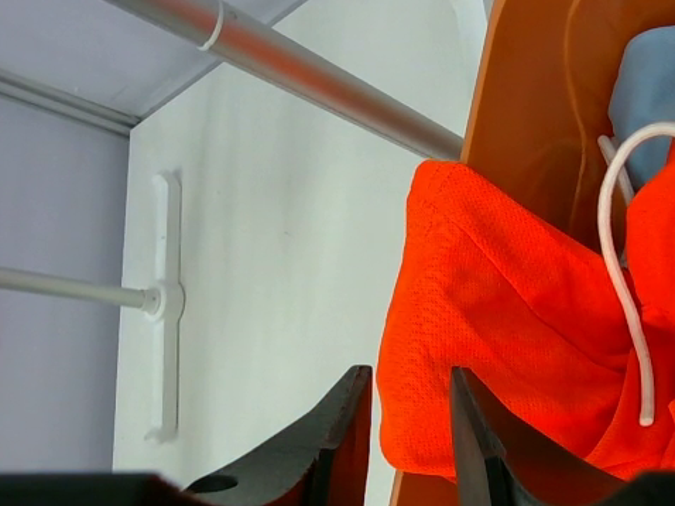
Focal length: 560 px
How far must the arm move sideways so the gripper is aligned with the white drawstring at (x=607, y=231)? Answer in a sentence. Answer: In the left-right direction, the white drawstring at (x=607, y=231) is displaced from the claw by 9.4 cm to the right.
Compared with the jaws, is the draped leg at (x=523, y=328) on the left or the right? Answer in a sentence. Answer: With the gripper as reference, the draped leg at (x=523, y=328) sits to the right.
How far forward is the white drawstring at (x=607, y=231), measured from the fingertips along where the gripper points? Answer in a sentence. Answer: Looking down the gripper's axis, the fingertips are behind the white drawstring at (x=607, y=231) by 11.5 cm.
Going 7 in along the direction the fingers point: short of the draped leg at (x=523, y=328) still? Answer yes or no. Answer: No
